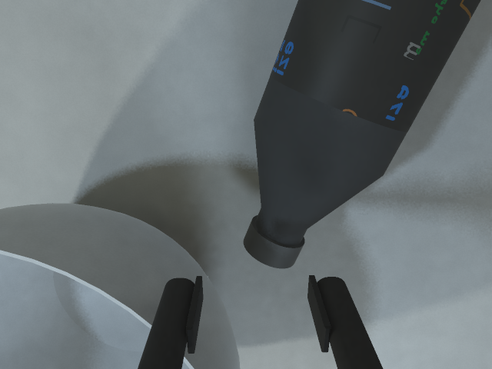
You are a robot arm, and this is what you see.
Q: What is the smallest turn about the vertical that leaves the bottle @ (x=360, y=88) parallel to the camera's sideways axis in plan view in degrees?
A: 70
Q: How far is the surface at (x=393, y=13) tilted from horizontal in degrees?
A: 1
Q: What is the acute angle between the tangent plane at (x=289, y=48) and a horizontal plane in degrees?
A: 62
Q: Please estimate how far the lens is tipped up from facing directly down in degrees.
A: 21
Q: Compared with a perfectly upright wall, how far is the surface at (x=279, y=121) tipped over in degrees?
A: 49
